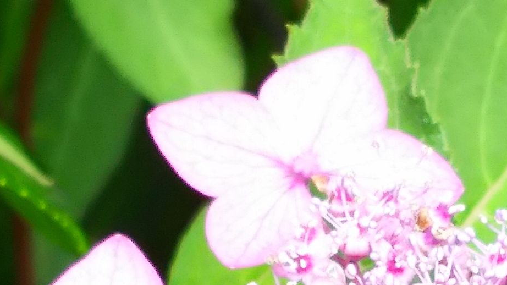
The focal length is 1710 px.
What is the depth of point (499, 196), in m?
0.18
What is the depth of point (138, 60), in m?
0.19
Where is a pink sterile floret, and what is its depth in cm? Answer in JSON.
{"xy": [292, 152], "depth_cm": 15.3}
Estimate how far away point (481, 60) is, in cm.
18.3
